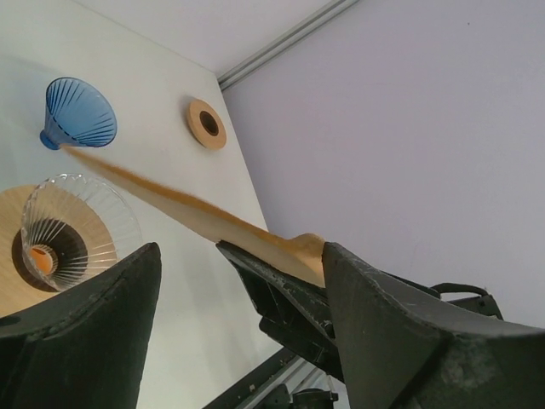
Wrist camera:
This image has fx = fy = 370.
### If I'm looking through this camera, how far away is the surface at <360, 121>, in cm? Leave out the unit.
87.0

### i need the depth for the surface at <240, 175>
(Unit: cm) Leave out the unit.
89.8

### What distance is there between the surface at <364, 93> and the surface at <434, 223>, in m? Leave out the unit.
0.332

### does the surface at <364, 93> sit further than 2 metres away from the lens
nope

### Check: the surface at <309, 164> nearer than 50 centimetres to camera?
nope

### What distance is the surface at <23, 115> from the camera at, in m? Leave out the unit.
0.453

